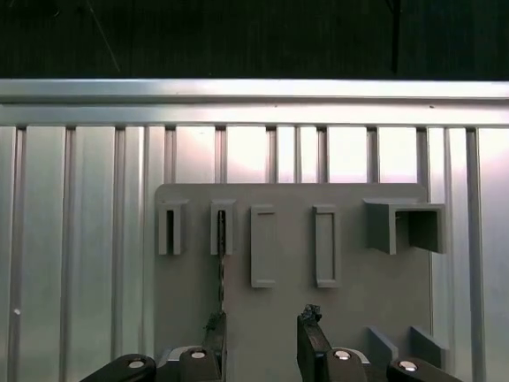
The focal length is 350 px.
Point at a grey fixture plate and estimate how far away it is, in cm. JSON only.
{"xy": [312, 244], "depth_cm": 26.3}
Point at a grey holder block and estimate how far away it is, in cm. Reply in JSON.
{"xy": [384, 226], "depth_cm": 23.4}
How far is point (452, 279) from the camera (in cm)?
27.1
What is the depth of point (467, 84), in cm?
27.7
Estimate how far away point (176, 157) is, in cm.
27.4
